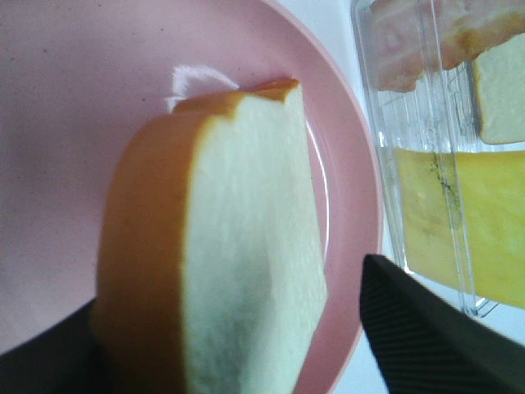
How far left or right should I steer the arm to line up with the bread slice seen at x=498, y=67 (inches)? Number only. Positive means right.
6.1
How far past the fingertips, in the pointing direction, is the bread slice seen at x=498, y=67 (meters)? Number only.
0.168
